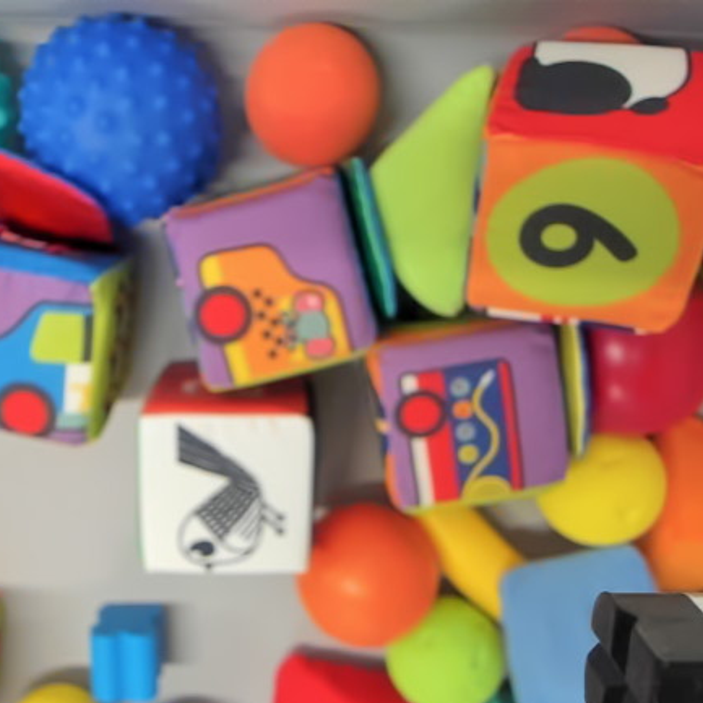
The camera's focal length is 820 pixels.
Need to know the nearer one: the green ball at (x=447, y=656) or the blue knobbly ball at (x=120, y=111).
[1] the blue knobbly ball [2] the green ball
1

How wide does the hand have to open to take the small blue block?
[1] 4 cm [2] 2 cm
1

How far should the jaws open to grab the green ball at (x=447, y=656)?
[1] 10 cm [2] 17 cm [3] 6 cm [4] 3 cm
3

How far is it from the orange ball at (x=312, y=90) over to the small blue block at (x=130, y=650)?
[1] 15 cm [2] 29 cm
2

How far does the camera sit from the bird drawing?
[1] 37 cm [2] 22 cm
1

